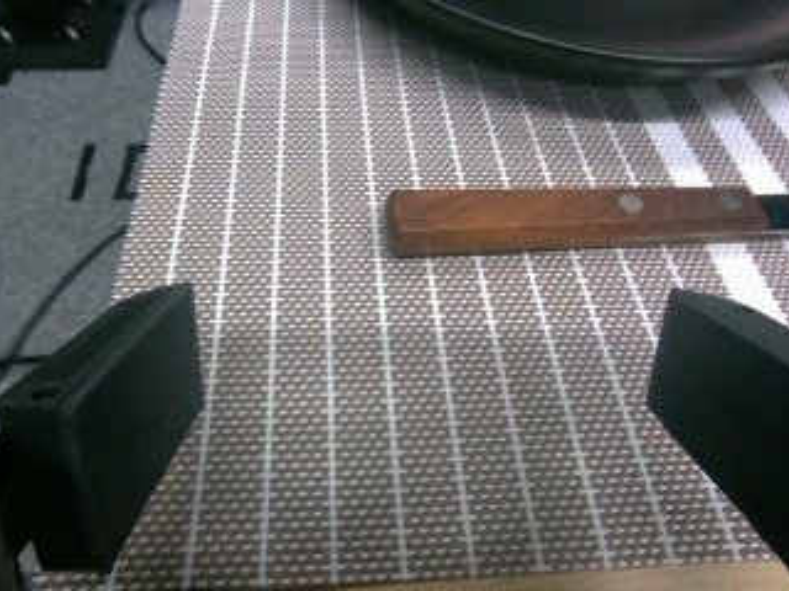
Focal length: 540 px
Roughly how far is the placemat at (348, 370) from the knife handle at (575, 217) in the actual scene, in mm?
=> 69 mm
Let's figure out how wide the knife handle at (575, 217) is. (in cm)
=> 1.4 cm
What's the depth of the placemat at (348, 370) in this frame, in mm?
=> 123 mm
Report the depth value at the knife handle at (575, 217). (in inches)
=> 5.3 in
